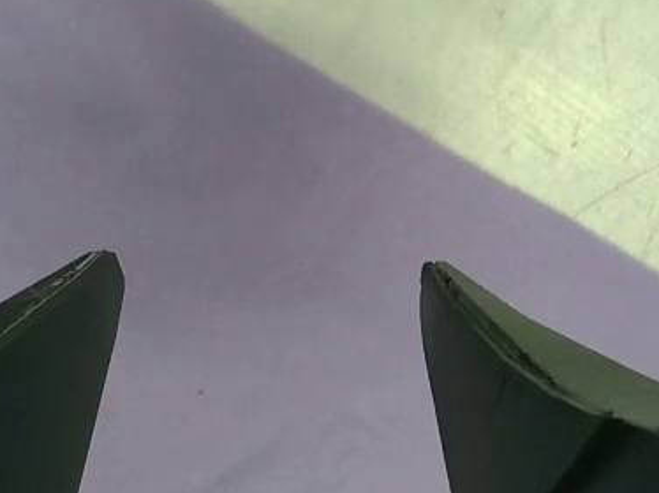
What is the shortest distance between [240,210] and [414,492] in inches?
6.04

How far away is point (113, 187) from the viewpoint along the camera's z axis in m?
0.208

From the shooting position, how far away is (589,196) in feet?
0.851

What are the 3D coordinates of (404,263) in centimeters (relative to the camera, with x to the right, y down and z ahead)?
(2.6, 0.6, 25.0)

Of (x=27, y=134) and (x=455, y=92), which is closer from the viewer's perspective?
(x=27, y=134)

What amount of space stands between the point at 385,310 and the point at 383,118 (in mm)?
73

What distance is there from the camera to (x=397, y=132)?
22.7cm

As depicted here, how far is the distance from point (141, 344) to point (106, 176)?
0.202 ft

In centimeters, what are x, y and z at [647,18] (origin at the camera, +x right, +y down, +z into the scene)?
(10.7, -7.7, 23.3)

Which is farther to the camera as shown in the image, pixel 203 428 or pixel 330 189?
pixel 203 428

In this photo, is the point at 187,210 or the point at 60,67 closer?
the point at 60,67

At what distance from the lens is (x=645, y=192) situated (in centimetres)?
26.6

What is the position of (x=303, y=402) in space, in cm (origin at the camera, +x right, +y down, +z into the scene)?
(-1.0, 5.8, 26.5)

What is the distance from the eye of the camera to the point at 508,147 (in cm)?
24.1

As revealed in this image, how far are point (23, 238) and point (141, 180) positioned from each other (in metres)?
0.040

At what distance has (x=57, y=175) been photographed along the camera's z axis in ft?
0.662

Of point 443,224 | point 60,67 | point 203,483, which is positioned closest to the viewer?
point 60,67

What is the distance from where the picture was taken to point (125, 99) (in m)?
0.198

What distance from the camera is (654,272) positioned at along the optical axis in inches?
11.21

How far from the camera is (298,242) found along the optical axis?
235mm

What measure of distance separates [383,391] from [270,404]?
44 millimetres

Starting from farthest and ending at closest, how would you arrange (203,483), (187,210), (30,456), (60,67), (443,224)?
1. (203,483)
2. (443,224)
3. (187,210)
4. (60,67)
5. (30,456)

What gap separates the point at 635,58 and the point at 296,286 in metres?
0.140
